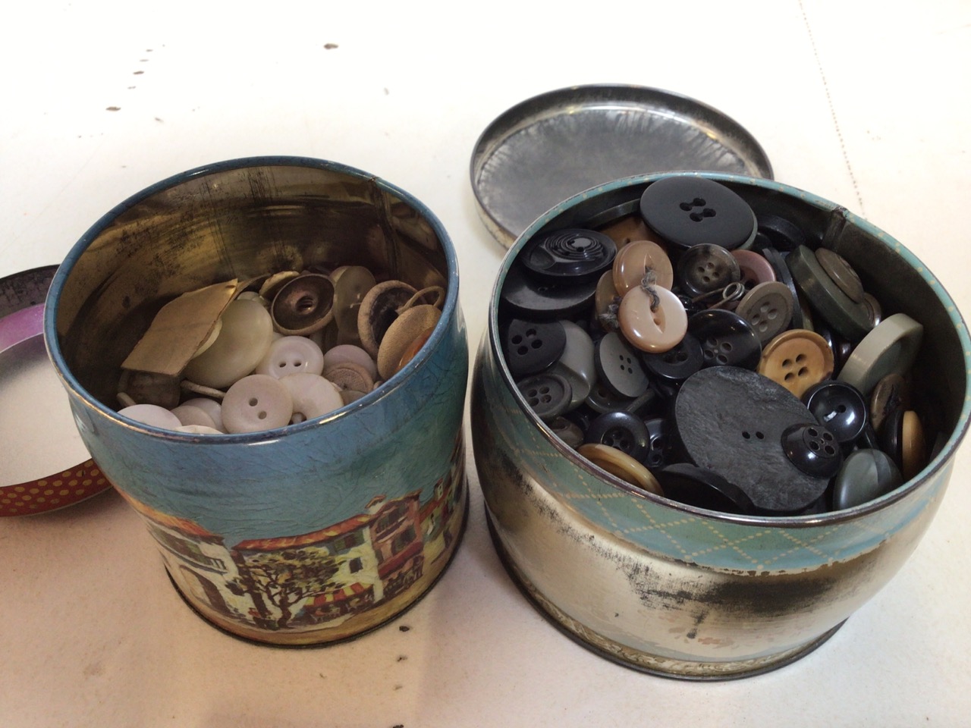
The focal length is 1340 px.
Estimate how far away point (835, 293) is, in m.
0.322
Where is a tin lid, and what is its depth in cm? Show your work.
Pixel: (596, 149)
Edge pixels: (471, 169), (739, 125)
Apparent size = sqrt((739 - 471)**2 + (169 - 125)**2) = 272 px
Physical size ~ 9.4 cm
Depth = focal length * physical size / apparent size = 1340 * 9.4 / 272 = 46.3 cm
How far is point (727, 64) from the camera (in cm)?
52.6
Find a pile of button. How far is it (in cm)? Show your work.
Pixel: (714, 356)
Edge pixels: (508, 274), (925, 437)
Apparent size = sqrt((925 - 508)**2 + (437 - 274)**2) = 448 px
Physical size ~ 10.7 cm
Depth = focal length * physical size / apparent size = 1340 * 10.7 / 448 = 32.0 cm
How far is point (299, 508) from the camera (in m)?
0.291
